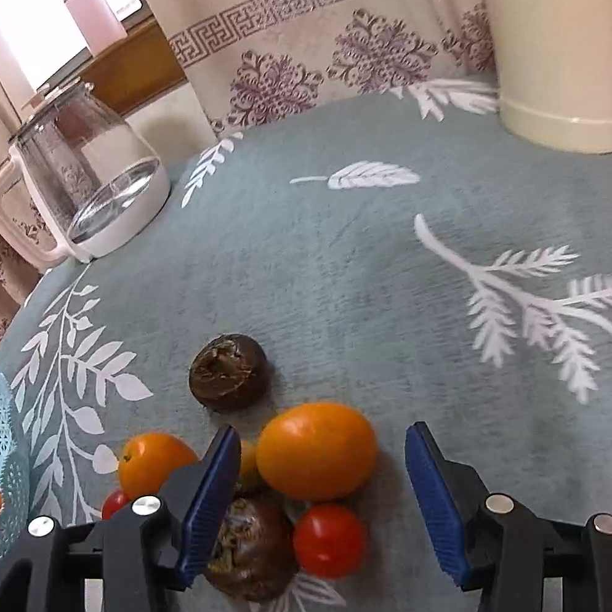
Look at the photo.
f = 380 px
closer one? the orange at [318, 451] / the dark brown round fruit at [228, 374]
orange

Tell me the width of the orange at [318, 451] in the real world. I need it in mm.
43

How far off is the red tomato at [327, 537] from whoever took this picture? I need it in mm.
109

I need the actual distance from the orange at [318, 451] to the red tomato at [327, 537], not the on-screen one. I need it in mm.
30

